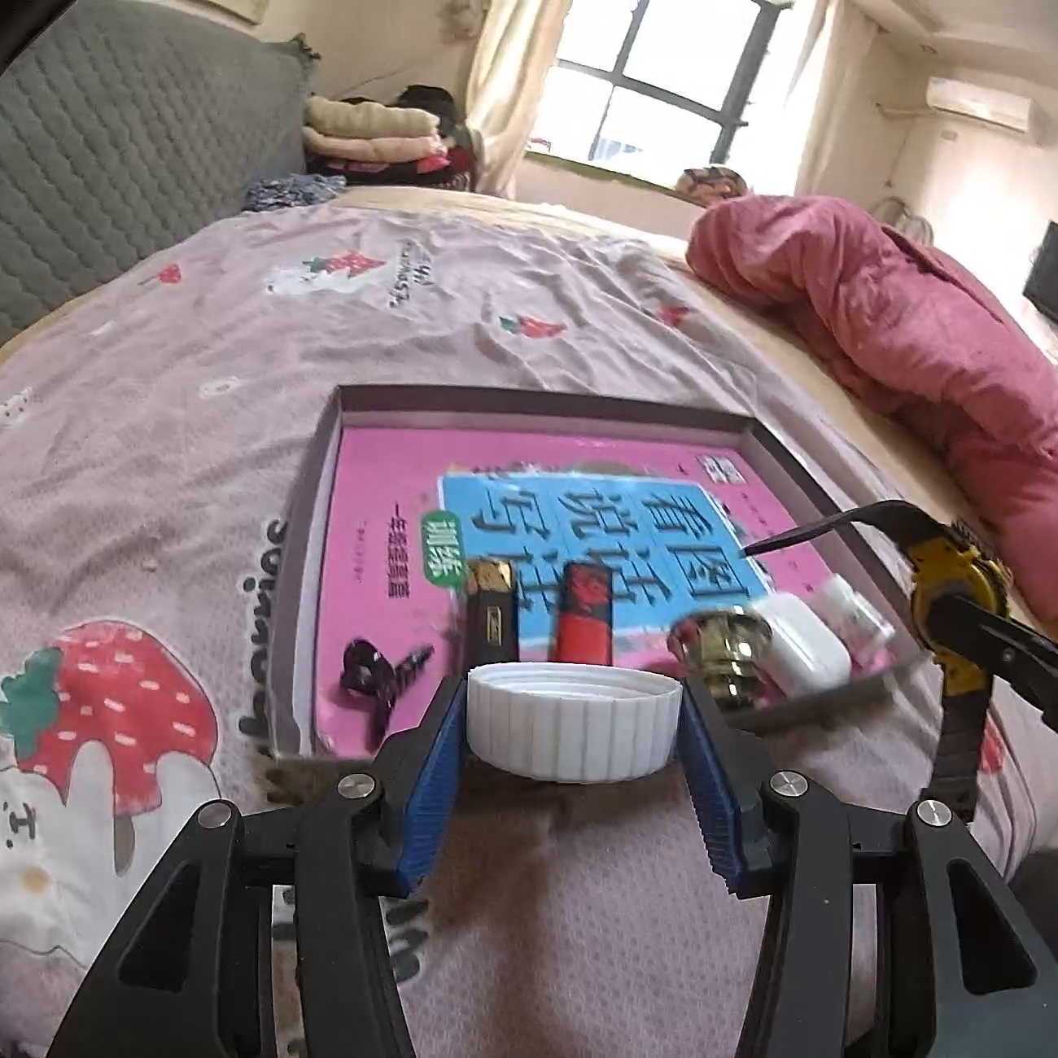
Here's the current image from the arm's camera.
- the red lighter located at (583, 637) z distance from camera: 198 mm
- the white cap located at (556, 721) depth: 93 mm
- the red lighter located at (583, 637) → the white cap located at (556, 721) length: 105 mm
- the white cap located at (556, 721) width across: 45 mm
